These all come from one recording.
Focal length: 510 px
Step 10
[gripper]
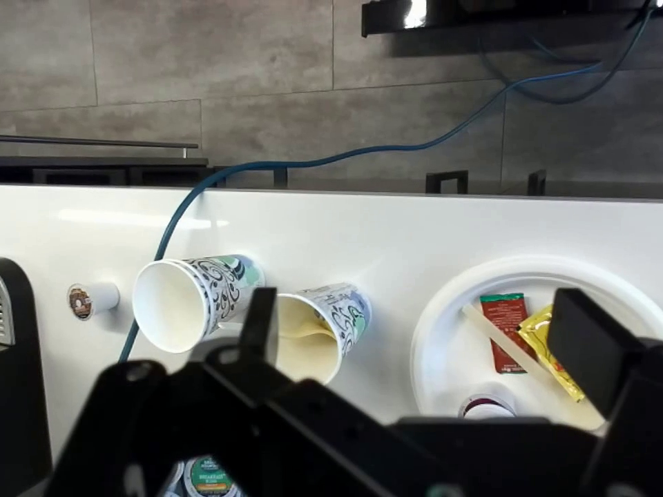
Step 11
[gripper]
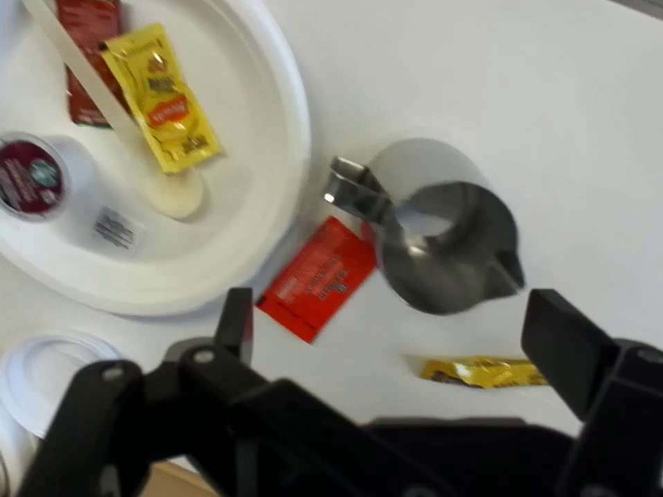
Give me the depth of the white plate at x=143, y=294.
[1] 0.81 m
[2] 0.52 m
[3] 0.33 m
[3] 0.33 m
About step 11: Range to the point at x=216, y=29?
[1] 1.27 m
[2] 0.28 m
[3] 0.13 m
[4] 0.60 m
[2] 0.28 m
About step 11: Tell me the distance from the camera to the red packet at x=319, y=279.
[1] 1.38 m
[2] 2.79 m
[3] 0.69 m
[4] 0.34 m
[4] 0.34 m
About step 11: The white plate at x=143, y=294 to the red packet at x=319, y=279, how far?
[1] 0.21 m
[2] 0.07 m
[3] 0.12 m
[3] 0.12 m
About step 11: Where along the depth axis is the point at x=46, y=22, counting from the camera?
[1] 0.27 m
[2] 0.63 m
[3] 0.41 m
[1] 0.27 m
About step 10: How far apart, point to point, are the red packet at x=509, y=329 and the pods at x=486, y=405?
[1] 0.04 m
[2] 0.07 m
[2] 0.07 m
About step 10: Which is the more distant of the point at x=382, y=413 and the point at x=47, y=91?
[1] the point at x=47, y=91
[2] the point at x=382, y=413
[1] the point at x=47, y=91
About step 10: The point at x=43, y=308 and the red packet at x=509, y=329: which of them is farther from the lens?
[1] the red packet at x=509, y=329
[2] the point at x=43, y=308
[2] the point at x=43, y=308
